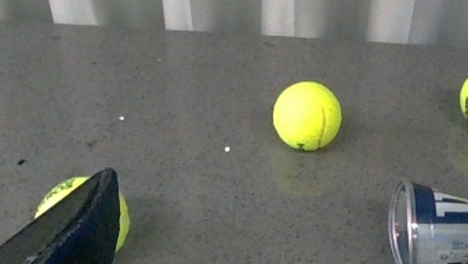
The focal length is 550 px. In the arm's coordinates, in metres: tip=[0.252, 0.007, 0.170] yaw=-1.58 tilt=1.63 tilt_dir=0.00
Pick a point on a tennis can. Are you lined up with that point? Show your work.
Tennis can: at (436, 228)
Spot straight below the gripper: below the image
Gap right in the image: about 0.099 m
Gap up in the image: about 0.216 m
Image right, in the arm's axes = (cos(yaw), sin(yaw)) = (cos(-1.58), sin(-1.58)) = (-0.009, -1.000)
Image up, in the arm's axes = (-sin(yaw), cos(yaw)) = (1.000, -0.009)
Move = gap right * image right + gap up * image up = 0.099 * (-0.009, -1.000) + 0.216 * (1.000, -0.009) = (0.215, -0.101) m
New position = tip + move = (0.252, 0.007) + (0.215, -0.101) = (0.467, -0.094) m
Length of the move = sqrt(0.215^2 + (-0.101)^2) = 0.238 m
Lined up (within 0.02 m)? 0.238 >= 0.02, so no
